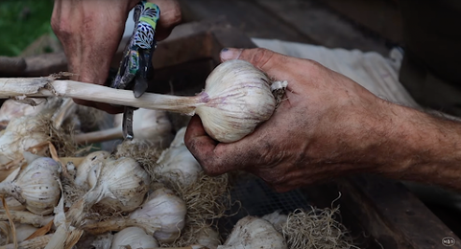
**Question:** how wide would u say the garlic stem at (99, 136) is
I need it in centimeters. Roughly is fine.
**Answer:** 1 cm

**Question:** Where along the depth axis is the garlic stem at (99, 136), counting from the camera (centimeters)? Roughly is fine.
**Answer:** 71 cm

